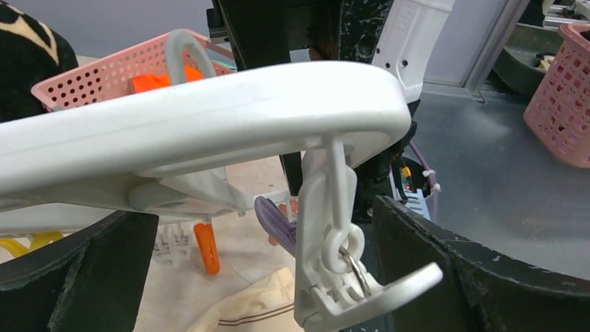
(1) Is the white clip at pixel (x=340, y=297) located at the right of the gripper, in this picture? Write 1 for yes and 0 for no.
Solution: 1
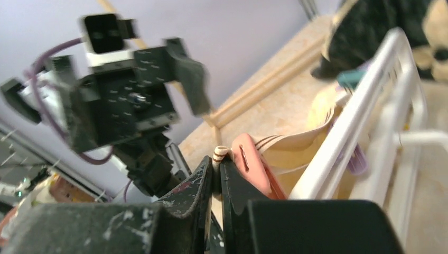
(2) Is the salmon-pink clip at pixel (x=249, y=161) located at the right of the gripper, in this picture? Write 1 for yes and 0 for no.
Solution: 1
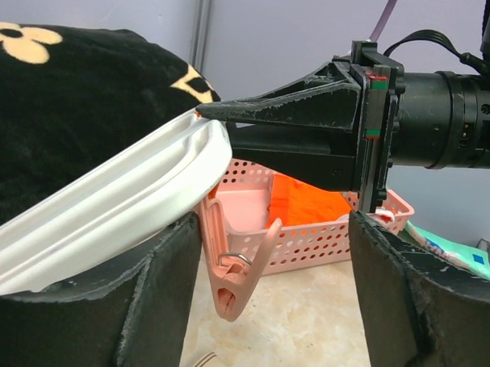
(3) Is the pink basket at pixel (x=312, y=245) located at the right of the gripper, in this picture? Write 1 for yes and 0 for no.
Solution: 1
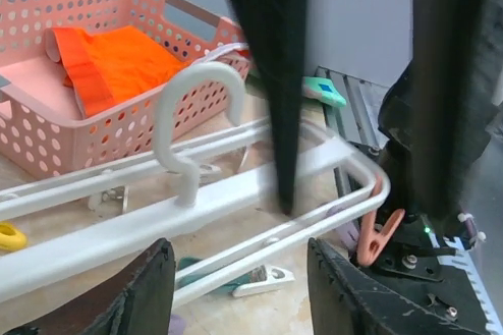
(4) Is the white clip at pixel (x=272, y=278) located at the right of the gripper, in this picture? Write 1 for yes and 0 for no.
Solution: 1
